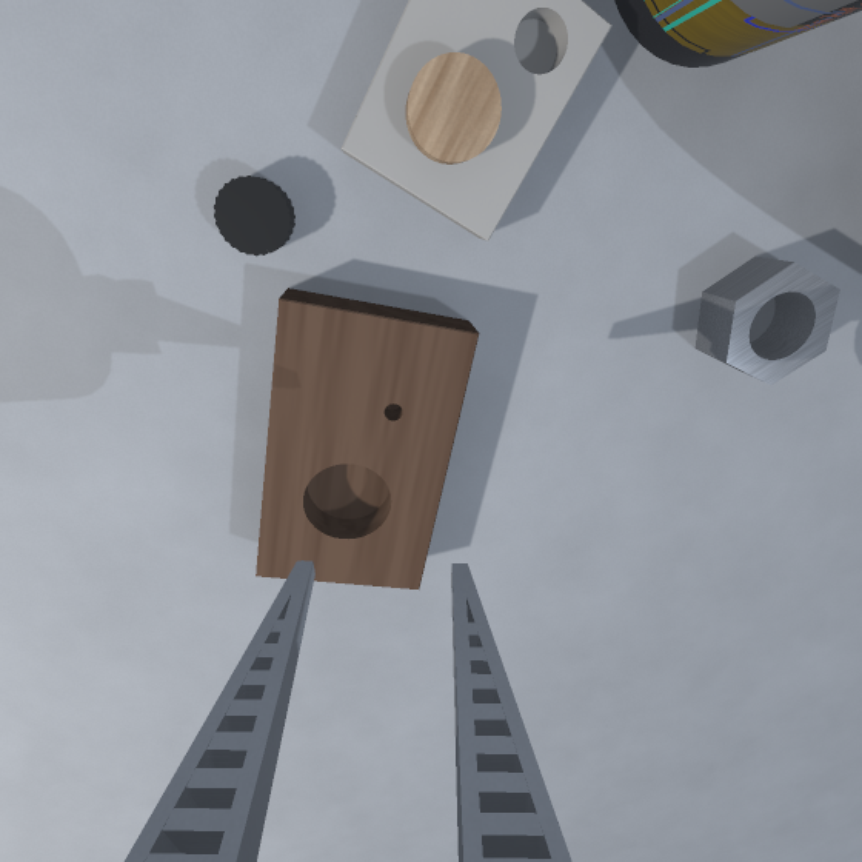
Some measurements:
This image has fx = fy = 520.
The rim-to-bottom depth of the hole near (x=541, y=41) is 0.4 in.
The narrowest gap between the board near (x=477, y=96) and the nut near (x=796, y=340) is 3.4 in.
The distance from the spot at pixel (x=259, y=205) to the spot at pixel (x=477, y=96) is 2.8 in.
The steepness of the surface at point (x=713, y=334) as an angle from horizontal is 90 degrees.
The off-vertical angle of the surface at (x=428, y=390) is 90 degrees.
